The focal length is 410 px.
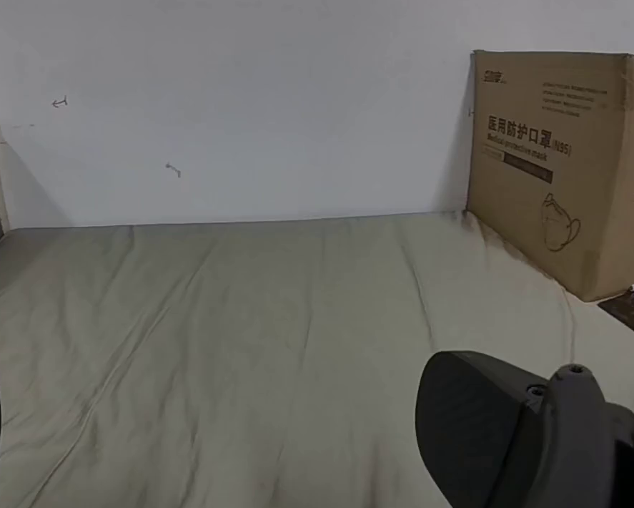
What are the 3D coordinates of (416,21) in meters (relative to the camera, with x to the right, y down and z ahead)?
(0.327, -0.652, 1.054)

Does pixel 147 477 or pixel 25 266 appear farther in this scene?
pixel 25 266

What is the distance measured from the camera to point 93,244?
3.243 feet

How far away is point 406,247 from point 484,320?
1.137 feet

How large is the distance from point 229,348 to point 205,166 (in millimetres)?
637

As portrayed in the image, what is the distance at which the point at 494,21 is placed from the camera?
3.594 feet

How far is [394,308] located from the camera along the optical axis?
79.5 cm

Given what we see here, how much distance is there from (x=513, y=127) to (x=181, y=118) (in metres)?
0.926

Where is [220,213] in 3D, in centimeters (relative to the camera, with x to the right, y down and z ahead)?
(-28.5, -11.8, 118.3)

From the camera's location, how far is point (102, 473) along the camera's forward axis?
1.332ft

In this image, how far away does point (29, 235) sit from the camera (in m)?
1.014

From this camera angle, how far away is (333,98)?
110.5cm

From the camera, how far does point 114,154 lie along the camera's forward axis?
1.048 metres

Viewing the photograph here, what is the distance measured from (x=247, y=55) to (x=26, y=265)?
0.824m

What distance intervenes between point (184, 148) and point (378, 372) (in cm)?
81.2

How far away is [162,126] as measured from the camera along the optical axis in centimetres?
104.3

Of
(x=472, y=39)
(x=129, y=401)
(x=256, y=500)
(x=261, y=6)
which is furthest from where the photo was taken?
(x=472, y=39)

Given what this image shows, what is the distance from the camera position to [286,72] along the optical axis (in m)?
1.049

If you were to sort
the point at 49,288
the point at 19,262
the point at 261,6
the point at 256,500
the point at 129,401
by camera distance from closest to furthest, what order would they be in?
the point at 256,500 → the point at 129,401 → the point at 49,288 → the point at 19,262 → the point at 261,6

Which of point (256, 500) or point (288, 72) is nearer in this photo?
point (256, 500)

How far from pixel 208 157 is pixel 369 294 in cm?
61.0

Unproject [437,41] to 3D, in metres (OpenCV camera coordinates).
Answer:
(0.392, -0.604, 1.091)

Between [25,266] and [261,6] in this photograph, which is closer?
[25,266]
